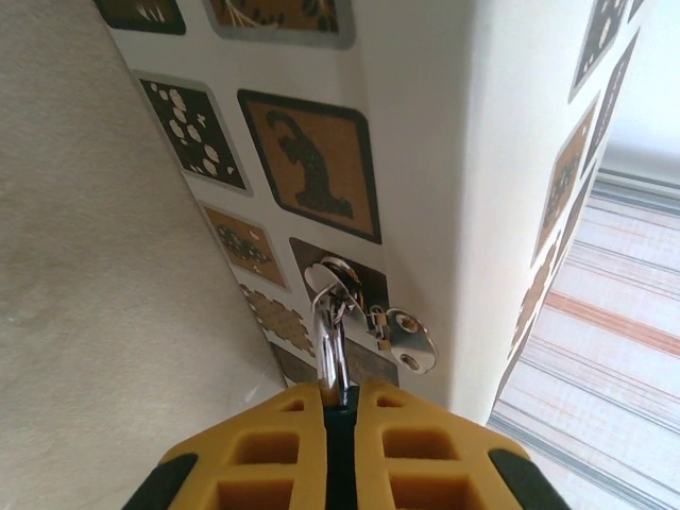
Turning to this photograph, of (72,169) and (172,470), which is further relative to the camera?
(72,169)

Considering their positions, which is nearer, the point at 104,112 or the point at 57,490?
the point at 104,112

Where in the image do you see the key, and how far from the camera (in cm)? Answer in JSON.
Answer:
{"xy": [409, 340], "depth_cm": 9.7}

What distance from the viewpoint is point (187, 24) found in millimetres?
71

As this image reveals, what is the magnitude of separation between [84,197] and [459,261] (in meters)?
0.086

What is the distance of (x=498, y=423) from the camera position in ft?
2.145

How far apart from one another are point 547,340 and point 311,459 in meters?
0.721

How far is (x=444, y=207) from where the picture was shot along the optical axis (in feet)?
0.207

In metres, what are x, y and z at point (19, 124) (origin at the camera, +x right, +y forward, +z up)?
(-0.064, 0.083, 0.026)

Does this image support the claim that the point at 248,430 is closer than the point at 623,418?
Yes

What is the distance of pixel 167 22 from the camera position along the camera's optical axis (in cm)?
7.4

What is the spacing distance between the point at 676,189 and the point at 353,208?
2.753 feet

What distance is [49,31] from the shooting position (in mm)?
82

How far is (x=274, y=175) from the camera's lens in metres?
0.085

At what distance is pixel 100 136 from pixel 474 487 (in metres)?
0.102

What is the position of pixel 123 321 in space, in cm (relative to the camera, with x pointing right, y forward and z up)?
(-6.1, 11.8, -1.9)

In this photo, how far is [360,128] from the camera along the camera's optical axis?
0.062 meters

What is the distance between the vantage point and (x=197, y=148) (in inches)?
3.89
